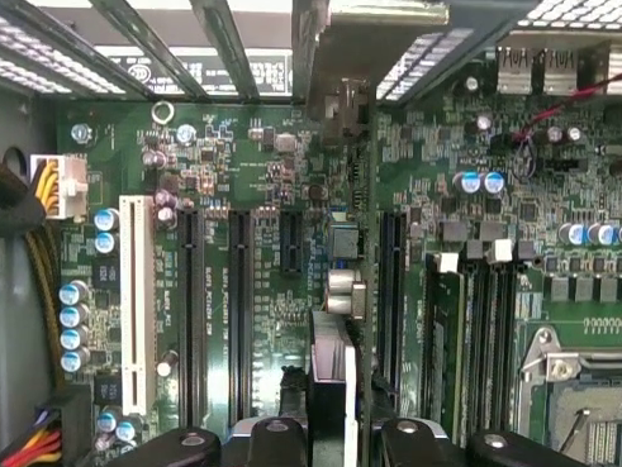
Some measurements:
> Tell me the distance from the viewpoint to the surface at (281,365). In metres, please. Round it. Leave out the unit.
0.21
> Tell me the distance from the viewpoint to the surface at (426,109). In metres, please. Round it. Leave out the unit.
0.20
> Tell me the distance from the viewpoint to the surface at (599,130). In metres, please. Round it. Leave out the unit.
0.21
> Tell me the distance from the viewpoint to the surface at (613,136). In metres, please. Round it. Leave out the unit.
0.21
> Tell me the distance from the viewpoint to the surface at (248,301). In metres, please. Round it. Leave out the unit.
0.20
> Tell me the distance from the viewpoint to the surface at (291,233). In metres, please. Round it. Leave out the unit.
0.20
